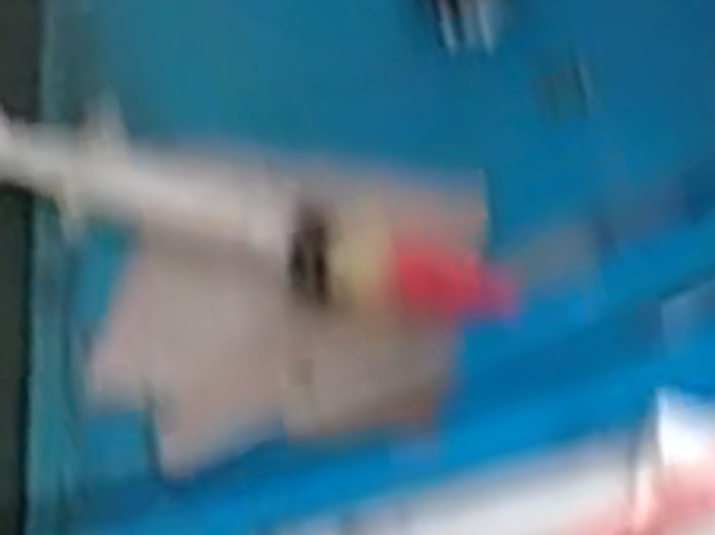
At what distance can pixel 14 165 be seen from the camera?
15.06 inches

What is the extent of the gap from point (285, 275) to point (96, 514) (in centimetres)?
7.1

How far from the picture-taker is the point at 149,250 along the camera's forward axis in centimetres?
37.5

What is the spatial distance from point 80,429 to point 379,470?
0.182ft

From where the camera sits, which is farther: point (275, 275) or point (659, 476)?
point (275, 275)

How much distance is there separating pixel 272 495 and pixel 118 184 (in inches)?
3.20

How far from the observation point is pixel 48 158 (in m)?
0.381

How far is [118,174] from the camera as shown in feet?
1.243

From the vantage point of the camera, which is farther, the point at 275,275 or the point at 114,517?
the point at 275,275

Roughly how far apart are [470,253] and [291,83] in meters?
0.067

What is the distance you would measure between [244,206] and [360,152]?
1.26 inches

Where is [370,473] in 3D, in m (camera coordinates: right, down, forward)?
(0.002, 0.036, 0.331)

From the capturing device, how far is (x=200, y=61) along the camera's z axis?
420 mm

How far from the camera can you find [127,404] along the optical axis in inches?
13.80

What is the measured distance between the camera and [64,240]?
0.380 meters

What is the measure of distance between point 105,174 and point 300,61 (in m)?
0.059

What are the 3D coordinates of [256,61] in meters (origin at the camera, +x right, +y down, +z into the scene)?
(-0.022, -0.045, 0.418)

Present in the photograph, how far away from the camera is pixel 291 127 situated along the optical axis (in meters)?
0.401

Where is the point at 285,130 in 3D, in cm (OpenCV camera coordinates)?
(-1.5, -2.9, 40.0)

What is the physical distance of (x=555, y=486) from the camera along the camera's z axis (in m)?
0.322
